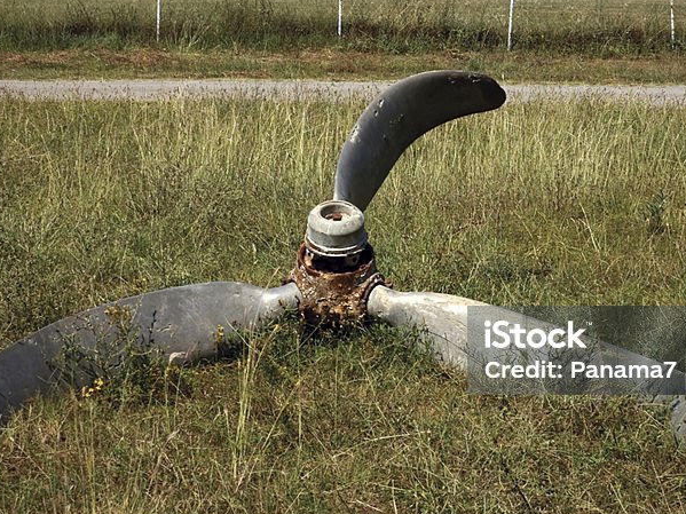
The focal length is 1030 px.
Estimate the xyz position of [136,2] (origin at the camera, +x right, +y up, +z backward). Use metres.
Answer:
(-7.93, 9.78, -39.25)

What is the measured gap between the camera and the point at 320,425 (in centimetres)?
438

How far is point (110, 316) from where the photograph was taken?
468 centimetres

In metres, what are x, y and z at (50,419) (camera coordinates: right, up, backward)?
(-1.21, -0.67, -4.29)

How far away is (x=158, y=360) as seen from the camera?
15.5 ft

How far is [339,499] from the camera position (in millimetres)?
3818

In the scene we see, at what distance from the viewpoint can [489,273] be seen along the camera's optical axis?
6.25 metres

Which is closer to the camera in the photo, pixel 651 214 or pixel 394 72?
pixel 651 214

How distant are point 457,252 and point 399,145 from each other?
3.83 ft

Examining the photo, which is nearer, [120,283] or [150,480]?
[150,480]

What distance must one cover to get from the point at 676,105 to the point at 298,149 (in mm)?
6766

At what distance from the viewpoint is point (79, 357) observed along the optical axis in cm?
453

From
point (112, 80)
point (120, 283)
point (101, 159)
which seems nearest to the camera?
point (120, 283)

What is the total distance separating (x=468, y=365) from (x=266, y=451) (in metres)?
1.10

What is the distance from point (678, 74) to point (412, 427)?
54.0ft

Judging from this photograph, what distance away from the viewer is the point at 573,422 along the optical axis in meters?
4.30

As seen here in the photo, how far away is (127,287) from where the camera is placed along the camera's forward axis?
236 inches

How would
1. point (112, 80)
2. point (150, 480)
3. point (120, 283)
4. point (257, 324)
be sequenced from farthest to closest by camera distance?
point (112, 80), point (120, 283), point (257, 324), point (150, 480)

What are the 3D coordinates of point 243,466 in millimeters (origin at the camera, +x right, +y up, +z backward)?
(-380, -798, -3951)

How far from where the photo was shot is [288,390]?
4687 millimetres

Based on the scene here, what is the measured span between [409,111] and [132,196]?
2.96 m

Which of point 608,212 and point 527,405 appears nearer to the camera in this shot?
point 527,405

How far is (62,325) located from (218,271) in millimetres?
1746
